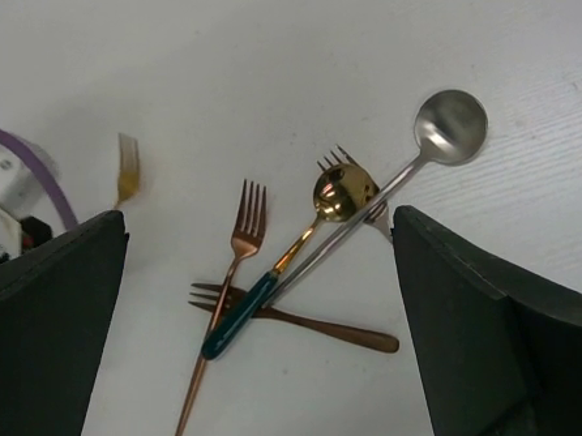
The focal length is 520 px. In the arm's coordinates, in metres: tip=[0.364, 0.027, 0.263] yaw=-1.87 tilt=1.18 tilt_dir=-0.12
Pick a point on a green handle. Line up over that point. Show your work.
Green handle: pixel (217, 341)
Spot straight below the gripper: (405, 261)
Gap right in the picture: about -0.140 m
Gap up in the picture: about -0.056 m
Picture right, in the arm's axes = (cos(yaw), sin(yaw)) = (cos(-1.87), sin(-1.87)) = (-0.295, -0.956)
Picture up, in the arm's axes = (-sin(yaw), cos(yaw)) = (0.956, -0.295)
Move = gap right * picture right + gap up * picture up = -0.140 * (-0.295, -0.956) + (-0.056) * (0.956, -0.295) = (-0.012, 0.150) m
New position = tip + move = (0.364, 0.027) + (-0.012, 0.150) = (0.352, 0.177) m
Length of the move = sqrt((-0.012)^2 + 0.150^2) = 0.150 m
Lined up before the move (within 0.02 m)? 0.150 >= 0.02, so no
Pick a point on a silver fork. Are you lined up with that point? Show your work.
Silver fork: pixel (380, 217)
Spot straight below the gripper: (405, 261)
Gap right in the picture: about -0.015 m
Gap up in the picture: about 0.031 m
Picture right, in the arm's axes = (cos(yaw), sin(yaw)) = (cos(-1.87), sin(-1.87)) = (-0.295, -0.956)
Picture up, in the arm's axes = (-sin(yaw), cos(yaw)) = (0.956, -0.295)
Move = gap right * picture right + gap up * picture up = -0.015 * (-0.295, -0.956) + 0.031 * (0.956, -0.295) = (0.034, 0.005) m
New position = tip + move = (0.364, 0.027) + (0.034, 0.005) = (0.398, 0.032) m
Length of the move = sqrt(0.034^2 + 0.005^2) = 0.034 m
Lined up (within 0.02 m)? 0.034 >= 0.02, so no
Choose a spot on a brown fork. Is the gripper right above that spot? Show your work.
Brown fork: pixel (249, 227)
Spot straight below the gripper: (405, 261)
Gap right in the picture: about -0.118 m
Gap up in the picture: about 0.029 m
Picture right, in the arm's axes = (cos(yaw), sin(yaw)) = (cos(-1.87), sin(-1.87)) = (-0.295, -0.956)
Picture up, in the arm's axes = (-sin(yaw), cos(yaw)) = (0.956, -0.295)
Move = gap right * picture right + gap up * picture up = -0.118 * (-0.295, -0.956) + 0.029 * (0.956, -0.295) = (0.063, 0.104) m
New position = tip + move = (0.364, 0.027) + (0.063, 0.104) = (0.427, 0.131) m
Length of the move = sqrt(0.063^2 + 0.104^2) = 0.122 m
Lined up (within 0.02 m)? 0.122 >= 0.02, so no
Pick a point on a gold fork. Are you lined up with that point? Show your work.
Gold fork: pixel (131, 158)
Spot straight below the gripper: (405, 261)
Gap right in the picture: about -0.235 m
Gap up in the picture: about 0.096 m
Picture right, in the arm's axes = (cos(yaw), sin(yaw)) = (cos(-1.87), sin(-1.87)) = (-0.295, -0.956)
Picture up, in the arm's axes = (-sin(yaw), cos(yaw)) = (0.956, -0.295)
Move = gap right * picture right + gap up * picture up = -0.235 * (-0.295, -0.956) + 0.096 * (0.956, -0.295) = (0.161, 0.196) m
New position = tip + move = (0.364, 0.027) + (0.161, 0.196) = (0.525, 0.223) m
Length of the move = sqrt(0.161^2 + 0.196^2) = 0.254 m
Lined up (within 0.02 m)? 0.254 >= 0.02, so no
